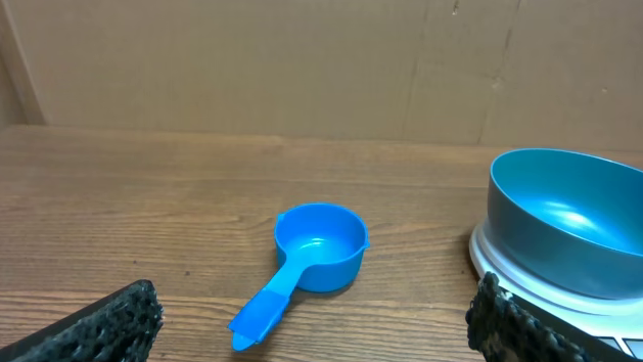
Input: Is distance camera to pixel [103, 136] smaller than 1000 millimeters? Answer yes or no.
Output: Yes
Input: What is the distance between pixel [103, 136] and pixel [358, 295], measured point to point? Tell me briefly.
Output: Best guess: 537 millimeters.
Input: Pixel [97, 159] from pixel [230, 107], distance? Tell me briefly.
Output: It's about 226 millimeters.
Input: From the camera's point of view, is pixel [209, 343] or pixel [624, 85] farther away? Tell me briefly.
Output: I think pixel [624, 85].
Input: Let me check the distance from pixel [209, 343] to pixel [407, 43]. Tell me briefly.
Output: Roughly 513 millimeters.
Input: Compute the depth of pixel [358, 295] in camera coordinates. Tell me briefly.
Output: I'd say 309 millimeters.
